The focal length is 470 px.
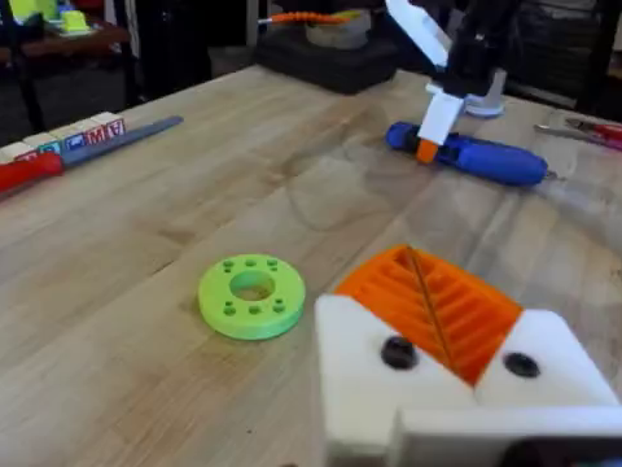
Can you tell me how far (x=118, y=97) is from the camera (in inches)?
116.22

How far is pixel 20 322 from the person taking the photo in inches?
14.18

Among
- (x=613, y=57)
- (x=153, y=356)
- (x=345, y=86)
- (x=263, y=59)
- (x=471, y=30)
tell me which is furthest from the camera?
(x=613, y=57)

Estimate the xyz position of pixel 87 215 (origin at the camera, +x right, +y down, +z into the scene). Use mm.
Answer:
(-232, -18, 481)

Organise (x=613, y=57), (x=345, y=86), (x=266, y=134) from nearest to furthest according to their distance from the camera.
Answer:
(x=266, y=134) < (x=345, y=86) < (x=613, y=57)

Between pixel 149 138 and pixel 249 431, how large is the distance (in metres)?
0.459

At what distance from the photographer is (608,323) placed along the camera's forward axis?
1.368ft

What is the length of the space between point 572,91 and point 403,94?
1.046m

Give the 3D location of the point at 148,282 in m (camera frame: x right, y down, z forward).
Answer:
(-0.143, 0.043, 0.409)

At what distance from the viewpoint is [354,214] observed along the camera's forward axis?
52.4 cm

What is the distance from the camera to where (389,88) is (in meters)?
0.876

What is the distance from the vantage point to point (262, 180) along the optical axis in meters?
0.569

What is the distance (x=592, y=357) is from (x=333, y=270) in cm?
22.2

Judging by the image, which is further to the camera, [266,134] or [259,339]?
[266,134]

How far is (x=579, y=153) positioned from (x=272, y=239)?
0.503m

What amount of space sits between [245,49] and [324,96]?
70.98 inches

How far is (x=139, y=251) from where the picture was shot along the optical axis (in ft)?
1.453

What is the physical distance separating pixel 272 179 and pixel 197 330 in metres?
0.253

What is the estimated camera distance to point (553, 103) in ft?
5.436

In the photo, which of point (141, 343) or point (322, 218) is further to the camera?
point (322, 218)

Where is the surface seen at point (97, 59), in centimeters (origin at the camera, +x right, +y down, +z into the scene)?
(-153.8, -125.6, 336.1)

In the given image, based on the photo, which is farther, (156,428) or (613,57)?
(613,57)

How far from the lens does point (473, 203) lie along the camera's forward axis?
0.566 metres
